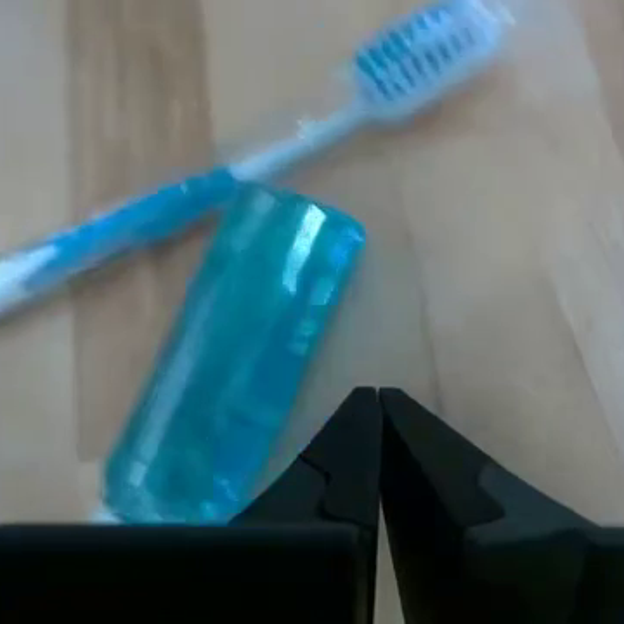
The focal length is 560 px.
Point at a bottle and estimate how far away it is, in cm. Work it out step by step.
Position in the image: (191, 453)
Edges: (167, 340), (293, 398)
Apparent size = √((293 − 167)² + (398 − 340)²) = 139 px
Physical size ≈ 2.8 cm
Distance = focal length × physical size ÷ apparent size = 560 × 2.8 ÷ 139 = 11.3 cm
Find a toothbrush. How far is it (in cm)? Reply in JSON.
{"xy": [434, 49], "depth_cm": 10.9}
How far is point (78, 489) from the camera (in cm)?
13.5
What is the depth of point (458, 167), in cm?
11.9
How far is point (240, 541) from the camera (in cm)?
3.5
